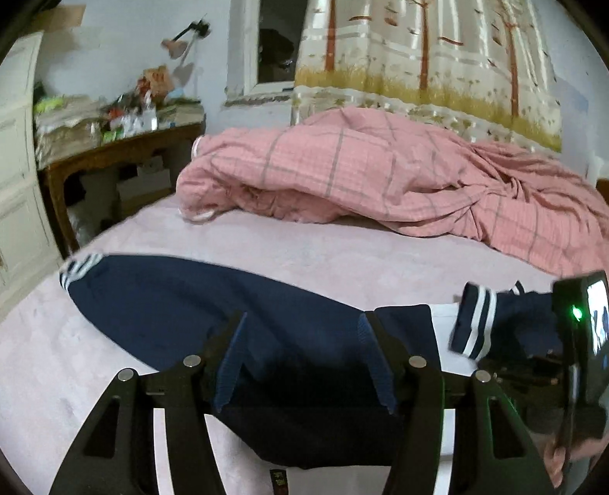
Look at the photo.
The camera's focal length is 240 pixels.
Query: Depth of the spot at column 347, row 420 from the viewer (millimeters)? Format: JSON
Result: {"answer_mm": 145}
Query: I need to know if the spot at column 295, row 431 is closer than 110mm to the camera. Format: JSON
Result: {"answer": false}
Query: Work out how far the spot at column 270, row 245 is from the spot at column 295, row 431. Give it in millimeters. Format: JSON
Result: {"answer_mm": 295}
